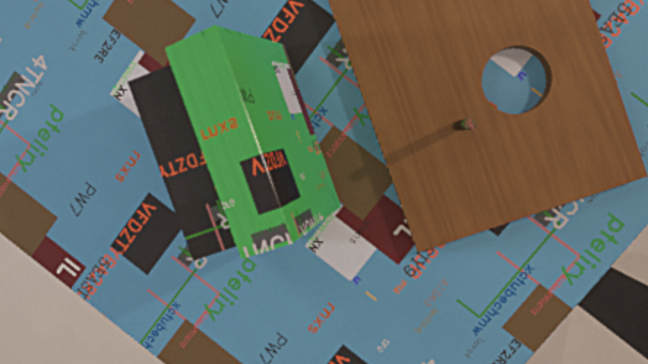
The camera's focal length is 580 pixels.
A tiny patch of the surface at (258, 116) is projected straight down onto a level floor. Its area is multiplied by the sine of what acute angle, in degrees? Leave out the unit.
12
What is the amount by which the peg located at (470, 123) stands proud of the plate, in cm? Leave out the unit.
5
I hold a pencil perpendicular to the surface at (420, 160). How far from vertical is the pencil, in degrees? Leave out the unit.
0
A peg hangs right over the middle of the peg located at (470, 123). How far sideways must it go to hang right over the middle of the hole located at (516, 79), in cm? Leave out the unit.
5
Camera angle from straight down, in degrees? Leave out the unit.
6
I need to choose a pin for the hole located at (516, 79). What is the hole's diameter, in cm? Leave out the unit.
5
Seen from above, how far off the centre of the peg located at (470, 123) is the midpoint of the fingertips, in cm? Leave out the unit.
10
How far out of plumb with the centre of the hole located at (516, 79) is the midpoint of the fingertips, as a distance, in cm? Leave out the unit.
15
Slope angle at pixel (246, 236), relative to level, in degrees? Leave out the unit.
11
